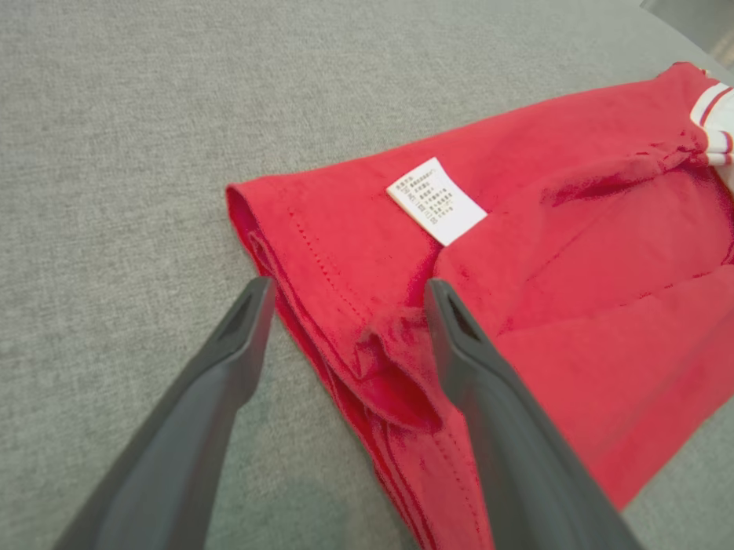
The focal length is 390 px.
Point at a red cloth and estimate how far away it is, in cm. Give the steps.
Pixel: (581, 235)
Opposite edges: (495, 116), (652, 476)
Apparent size = √((652 − 495)² + (476 − 116)²) = 393 px
Actual size ≈ 17.6 cm
Depth = focal length × actual size / apparent size = 390 × 17.6 / 393 = 17.5 cm
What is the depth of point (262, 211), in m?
0.13
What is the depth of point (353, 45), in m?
0.21
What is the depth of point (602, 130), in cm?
22.6
